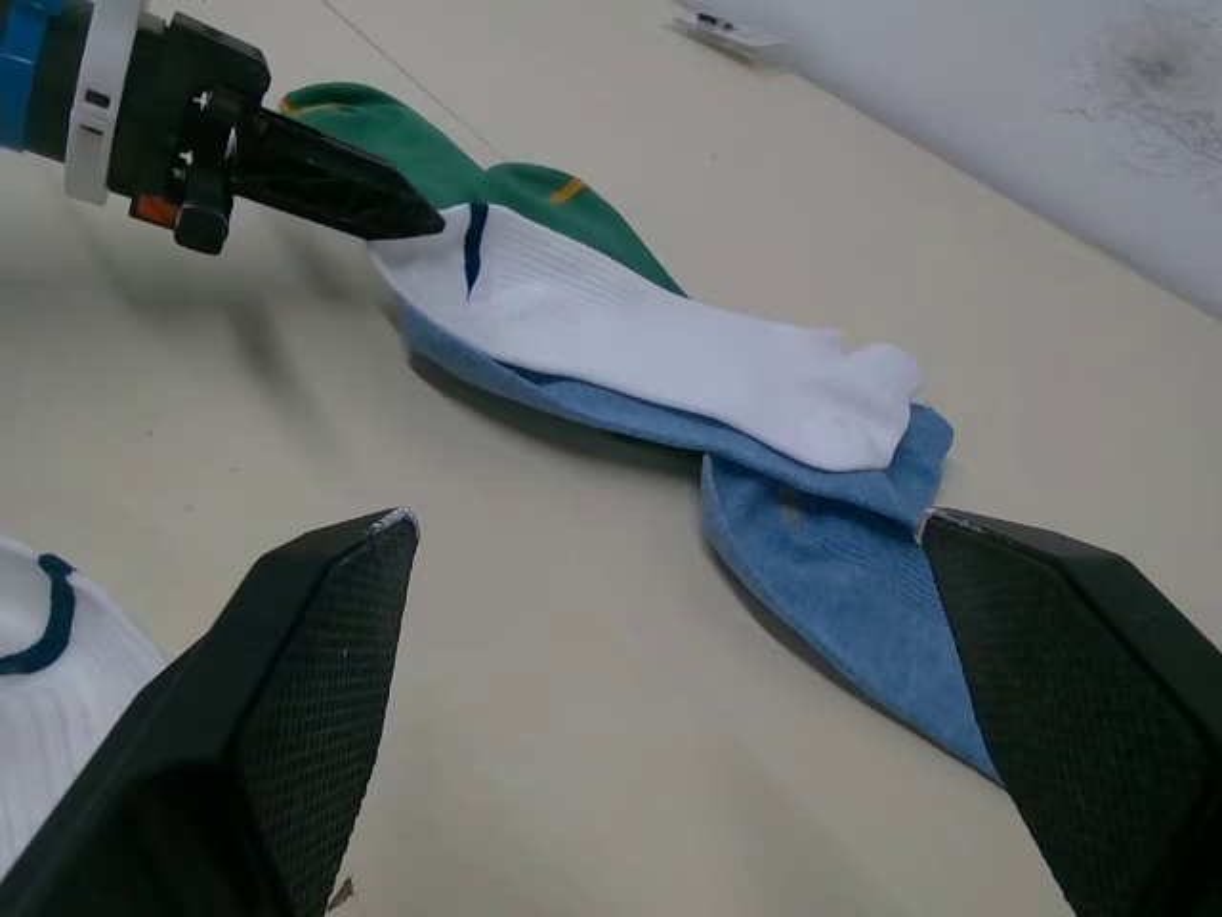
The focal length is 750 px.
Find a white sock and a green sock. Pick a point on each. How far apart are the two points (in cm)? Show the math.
White sock: at (554, 306), depth ≈ 30.7 cm
Green sock: at (358, 115), depth ≈ 40.7 cm
Gap in the image plane ≈ 16.9 cm
Depth gap = 40.7 - 30.7 = 10.0 cm
Distance = sqrt(gap in the image plane^2 + depth gap^2) = sqrt(16.9^2 + 10.0^2) = 19.6 cm
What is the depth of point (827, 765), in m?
0.202
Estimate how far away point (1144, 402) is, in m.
0.404
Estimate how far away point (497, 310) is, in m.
0.297
